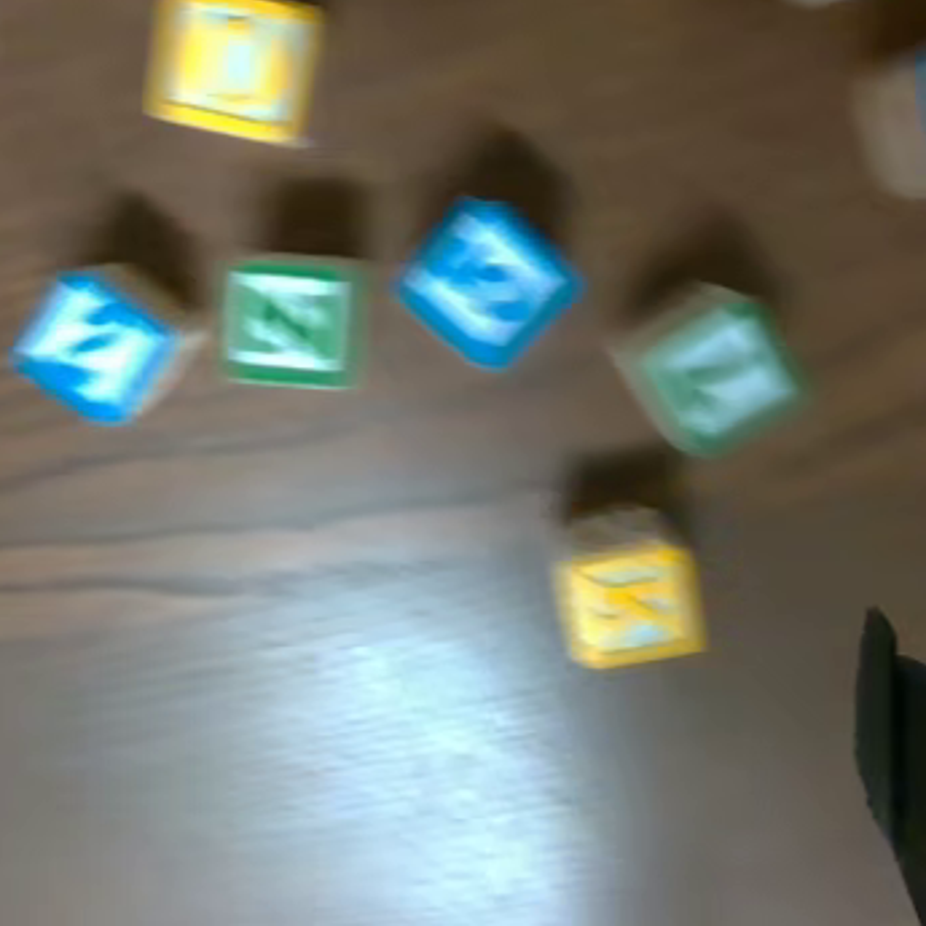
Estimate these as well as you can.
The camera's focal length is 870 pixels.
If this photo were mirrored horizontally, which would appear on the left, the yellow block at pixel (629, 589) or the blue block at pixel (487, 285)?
The yellow block.
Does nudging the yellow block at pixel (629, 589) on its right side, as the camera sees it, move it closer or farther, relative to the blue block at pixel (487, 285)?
Closer.
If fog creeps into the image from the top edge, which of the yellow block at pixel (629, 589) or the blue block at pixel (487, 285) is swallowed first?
The blue block.
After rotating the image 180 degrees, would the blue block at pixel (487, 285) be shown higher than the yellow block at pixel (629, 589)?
No.
